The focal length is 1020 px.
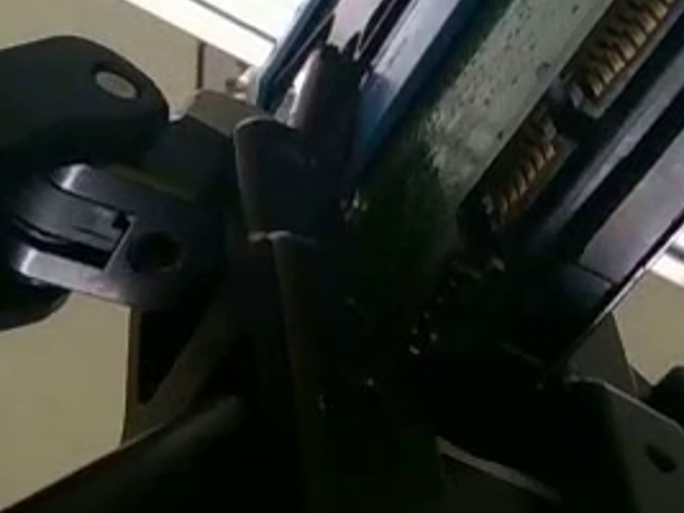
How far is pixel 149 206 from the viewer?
10.8 centimetres

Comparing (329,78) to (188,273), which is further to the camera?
(329,78)

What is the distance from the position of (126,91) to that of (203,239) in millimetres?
19

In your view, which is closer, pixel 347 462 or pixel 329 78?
pixel 347 462

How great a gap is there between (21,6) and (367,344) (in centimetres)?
134.5

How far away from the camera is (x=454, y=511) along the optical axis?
81mm

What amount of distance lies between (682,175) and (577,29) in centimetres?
1.8

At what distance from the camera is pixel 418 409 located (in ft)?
0.29

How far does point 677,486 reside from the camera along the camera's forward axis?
0.314 feet

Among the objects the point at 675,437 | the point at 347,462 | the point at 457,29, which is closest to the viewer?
the point at 347,462

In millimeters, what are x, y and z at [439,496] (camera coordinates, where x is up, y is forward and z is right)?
(-19, 82, 8)

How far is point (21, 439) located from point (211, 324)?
1.68 m

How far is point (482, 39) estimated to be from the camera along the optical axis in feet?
0.39

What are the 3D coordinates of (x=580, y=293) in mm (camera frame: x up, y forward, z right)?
(-4, 109, 26)

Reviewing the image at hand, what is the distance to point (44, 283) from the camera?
0.11m

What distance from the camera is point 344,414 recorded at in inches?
3.30

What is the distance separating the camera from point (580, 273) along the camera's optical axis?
0.11 m

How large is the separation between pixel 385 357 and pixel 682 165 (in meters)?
0.04

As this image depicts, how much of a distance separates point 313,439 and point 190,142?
0.05 meters

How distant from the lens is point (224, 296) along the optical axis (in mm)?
103

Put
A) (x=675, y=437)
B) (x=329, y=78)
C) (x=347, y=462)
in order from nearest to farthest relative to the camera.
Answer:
(x=347, y=462)
(x=675, y=437)
(x=329, y=78)

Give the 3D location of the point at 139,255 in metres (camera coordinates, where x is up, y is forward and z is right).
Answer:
(0.000, 0.111, -0.022)
